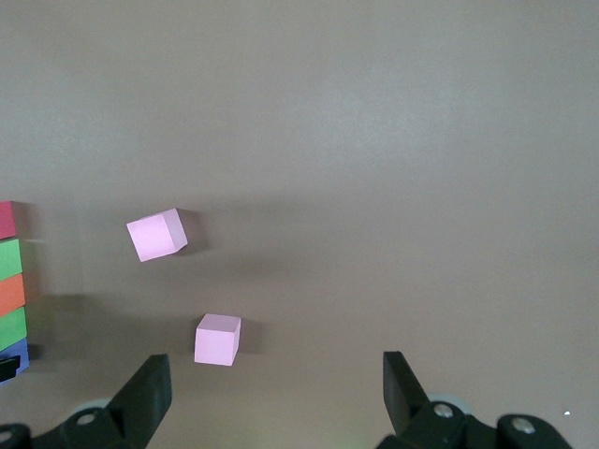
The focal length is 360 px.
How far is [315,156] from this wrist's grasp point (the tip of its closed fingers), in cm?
45.0

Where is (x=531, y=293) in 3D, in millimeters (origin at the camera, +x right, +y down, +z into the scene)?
(391, 115, 612)

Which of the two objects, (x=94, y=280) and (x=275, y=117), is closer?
(x=275, y=117)

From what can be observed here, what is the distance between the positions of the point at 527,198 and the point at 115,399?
0.638m

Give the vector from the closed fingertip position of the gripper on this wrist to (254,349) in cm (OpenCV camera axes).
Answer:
(-7.4, 16.2, 48.4)

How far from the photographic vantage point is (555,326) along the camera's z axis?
0.622m

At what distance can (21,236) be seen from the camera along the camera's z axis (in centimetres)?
61.8

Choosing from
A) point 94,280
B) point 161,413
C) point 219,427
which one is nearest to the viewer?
point 161,413

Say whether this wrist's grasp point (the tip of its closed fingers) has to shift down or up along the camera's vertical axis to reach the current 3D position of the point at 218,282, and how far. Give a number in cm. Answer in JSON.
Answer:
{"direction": "down", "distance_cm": 3.9}

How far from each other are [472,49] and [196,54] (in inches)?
16.51

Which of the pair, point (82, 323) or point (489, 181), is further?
point (82, 323)

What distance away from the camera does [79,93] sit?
57.0 cm

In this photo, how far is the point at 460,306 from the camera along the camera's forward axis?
2.036 ft

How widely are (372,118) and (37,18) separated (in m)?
0.534

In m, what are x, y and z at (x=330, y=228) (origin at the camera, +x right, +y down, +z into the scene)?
(0.048, 0.004, 0.601)

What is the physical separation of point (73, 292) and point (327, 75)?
1.869 ft

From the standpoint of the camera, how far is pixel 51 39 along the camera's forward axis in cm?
55.5

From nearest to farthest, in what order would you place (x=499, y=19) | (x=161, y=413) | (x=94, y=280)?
(x=161, y=413) → (x=499, y=19) → (x=94, y=280)

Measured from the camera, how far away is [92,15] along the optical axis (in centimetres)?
54.7

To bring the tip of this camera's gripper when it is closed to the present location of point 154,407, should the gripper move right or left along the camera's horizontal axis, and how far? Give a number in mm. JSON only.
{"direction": "left", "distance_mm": 43}

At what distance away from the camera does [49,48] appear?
558 millimetres

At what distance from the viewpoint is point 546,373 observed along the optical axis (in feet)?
2.099

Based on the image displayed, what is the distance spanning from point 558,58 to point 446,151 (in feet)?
0.681

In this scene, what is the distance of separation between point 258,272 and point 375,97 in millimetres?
341

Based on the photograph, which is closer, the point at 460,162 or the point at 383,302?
the point at 460,162

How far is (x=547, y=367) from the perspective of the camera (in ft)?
2.091

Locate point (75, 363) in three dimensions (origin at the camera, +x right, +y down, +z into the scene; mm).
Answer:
(-417, 254, 661)
